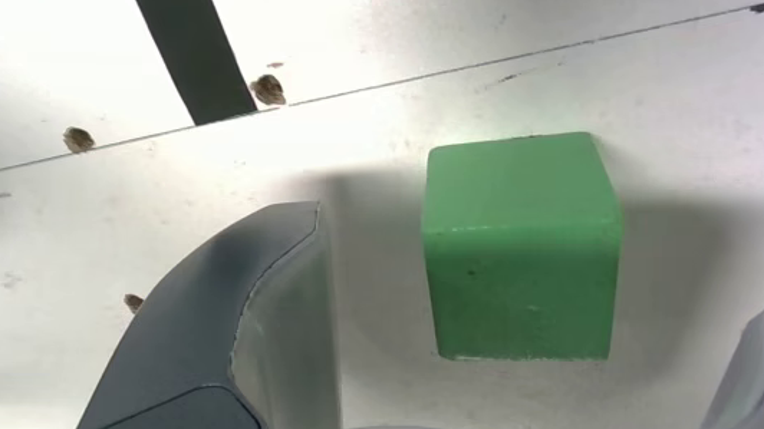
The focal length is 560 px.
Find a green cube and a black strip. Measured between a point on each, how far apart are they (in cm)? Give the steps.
Green cube: pixel (523, 248), depth ≈ 11.0 cm
Black strip: pixel (175, 15), depth ≈ 14.1 cm
Offset in the image plane ≈ 9.7 cm
Depth offset = 14.1 - 11.0 = 3.1 cm
Total distance = sqrt(offset in the image plane^2 + depth offset^2) = sqrt(9.7^2 + 3.1^2) = 10.2 cm
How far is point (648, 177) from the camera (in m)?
0.142
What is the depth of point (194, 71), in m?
0.150
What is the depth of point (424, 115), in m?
0.144
